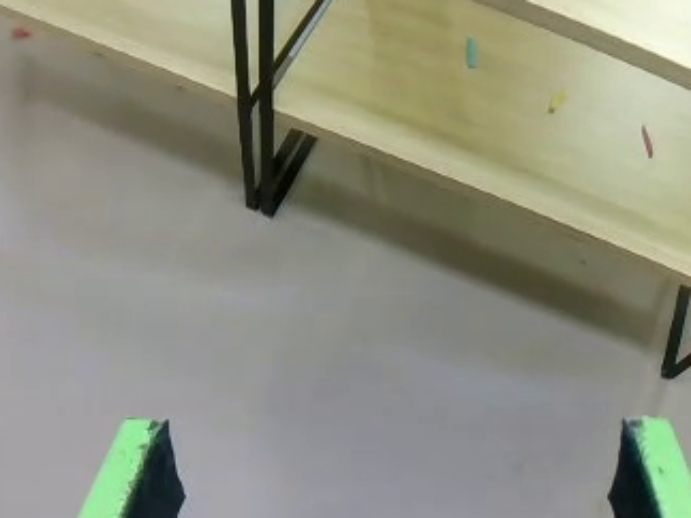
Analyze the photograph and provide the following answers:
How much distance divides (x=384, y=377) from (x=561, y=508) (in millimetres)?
187

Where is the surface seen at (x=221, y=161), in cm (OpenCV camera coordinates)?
(-11.8, -9.2, 72.2)

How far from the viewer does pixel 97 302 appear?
653mm

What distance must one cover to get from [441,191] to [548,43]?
18.0cm

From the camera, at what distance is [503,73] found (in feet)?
1.95

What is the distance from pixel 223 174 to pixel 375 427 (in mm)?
274

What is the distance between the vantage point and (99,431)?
60.4cm

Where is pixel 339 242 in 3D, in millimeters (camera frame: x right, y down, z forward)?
(-6, -14, 695)

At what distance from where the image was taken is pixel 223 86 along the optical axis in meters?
0.57

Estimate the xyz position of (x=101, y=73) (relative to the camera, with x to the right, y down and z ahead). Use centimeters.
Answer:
(-25.5, -19.0, 75.8)

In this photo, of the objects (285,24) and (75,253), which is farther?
(75,253)

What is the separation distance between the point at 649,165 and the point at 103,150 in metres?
0.50

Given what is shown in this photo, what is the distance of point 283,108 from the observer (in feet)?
1.84

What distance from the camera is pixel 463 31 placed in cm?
61.1

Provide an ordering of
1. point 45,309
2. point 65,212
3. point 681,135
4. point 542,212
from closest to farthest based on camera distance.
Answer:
1. point 542,212
2. point 681,135
3. point 45,309
4. point 65,212

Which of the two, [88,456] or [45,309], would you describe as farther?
[45,309]

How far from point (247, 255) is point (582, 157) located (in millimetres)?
303

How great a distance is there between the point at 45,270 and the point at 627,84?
0.53 meters

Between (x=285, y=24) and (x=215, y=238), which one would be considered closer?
(x=285, y=24)

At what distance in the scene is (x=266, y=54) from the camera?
1.655 ft

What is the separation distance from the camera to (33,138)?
71.8 cm

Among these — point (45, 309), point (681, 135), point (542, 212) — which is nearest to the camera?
point (542, 212)

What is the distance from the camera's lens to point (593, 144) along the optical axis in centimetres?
56.8
